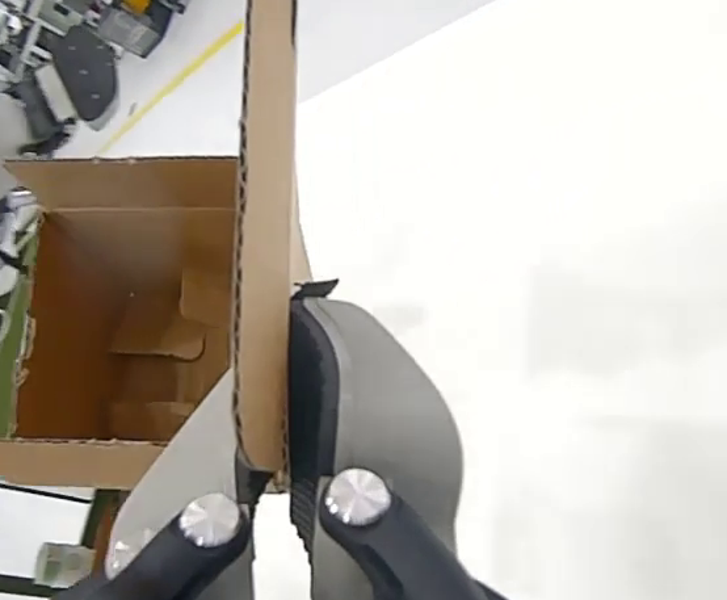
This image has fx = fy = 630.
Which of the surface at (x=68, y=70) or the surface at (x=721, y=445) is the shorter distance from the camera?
the surface at (x=721, y=445)

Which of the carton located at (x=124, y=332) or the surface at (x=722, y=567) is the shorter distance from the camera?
the carton located at (x=124, y=332)

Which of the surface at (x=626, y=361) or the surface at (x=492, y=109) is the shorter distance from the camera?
the surface at (x=626, y=361)

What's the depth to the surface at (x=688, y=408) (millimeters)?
302 millimeters

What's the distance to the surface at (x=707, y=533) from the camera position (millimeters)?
275 millimeters

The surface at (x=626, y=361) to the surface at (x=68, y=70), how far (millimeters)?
368 millimeters

